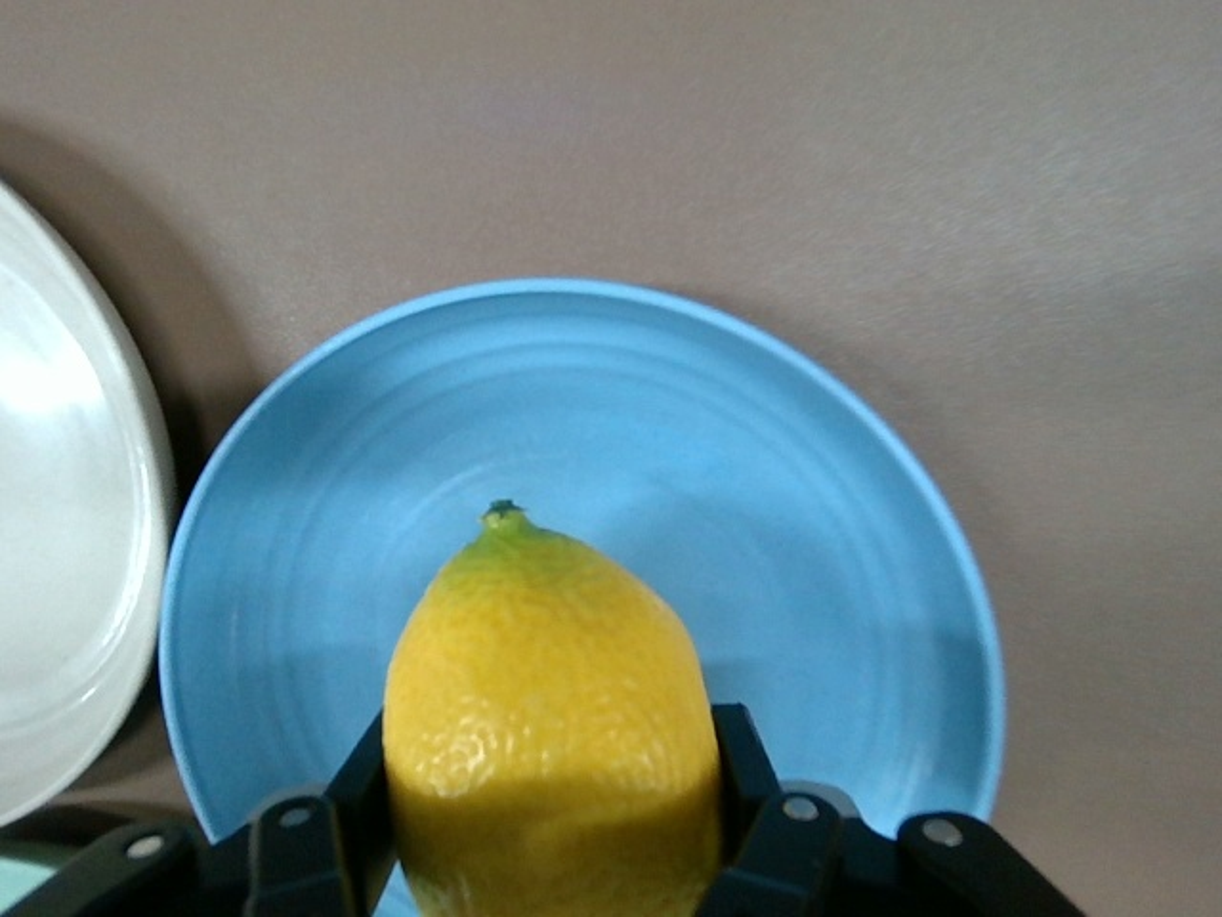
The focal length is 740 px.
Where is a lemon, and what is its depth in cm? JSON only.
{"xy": [548, 744], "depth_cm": 11.5}
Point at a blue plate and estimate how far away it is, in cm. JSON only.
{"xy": [659, 430], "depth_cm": 17.5}
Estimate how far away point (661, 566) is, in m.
0.18
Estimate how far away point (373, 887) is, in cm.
12.1
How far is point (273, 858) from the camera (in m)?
0.10
